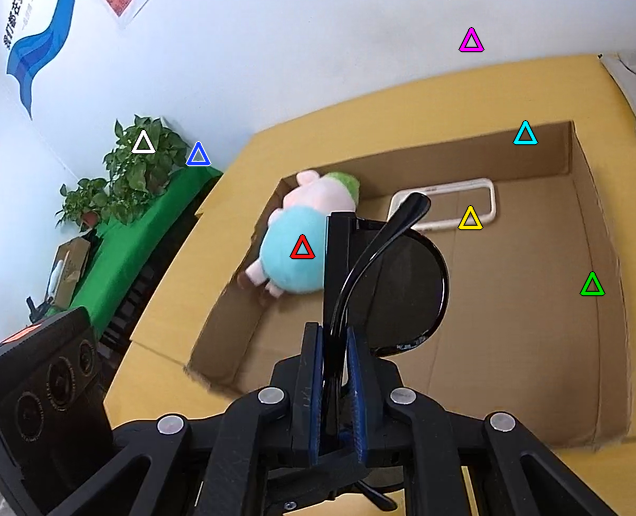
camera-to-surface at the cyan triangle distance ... 30.4 cm.
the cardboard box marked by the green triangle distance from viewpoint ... 23.5 cm.
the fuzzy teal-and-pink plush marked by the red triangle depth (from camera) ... 37.1 cm.
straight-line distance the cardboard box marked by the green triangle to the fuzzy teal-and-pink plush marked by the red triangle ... 32.2 cm.
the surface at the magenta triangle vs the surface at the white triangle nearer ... The surface at the magenta triangle.
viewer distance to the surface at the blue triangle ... 123.1 cm.
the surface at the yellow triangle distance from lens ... 36.6 cm.
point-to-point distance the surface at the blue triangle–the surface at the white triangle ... 24.6 cm.
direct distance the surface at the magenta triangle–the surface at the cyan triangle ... 46.0 cm.
